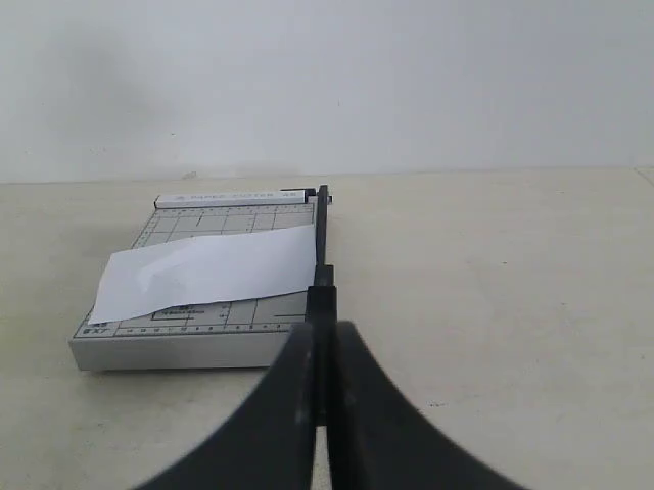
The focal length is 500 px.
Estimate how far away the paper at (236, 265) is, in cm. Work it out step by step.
True size ≈ 18.3 cm
Endpoints: (98, 288), (314, 253)
Size in pixels = √((314 - 98)² + (288 - 253)²) = 219 px
Depth = focal length × true size / size in pixels = 500 × 18.3 / 219 = 41.8 cm
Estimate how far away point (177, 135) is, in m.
0.678
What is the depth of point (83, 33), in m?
0.615
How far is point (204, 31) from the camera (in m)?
0.605
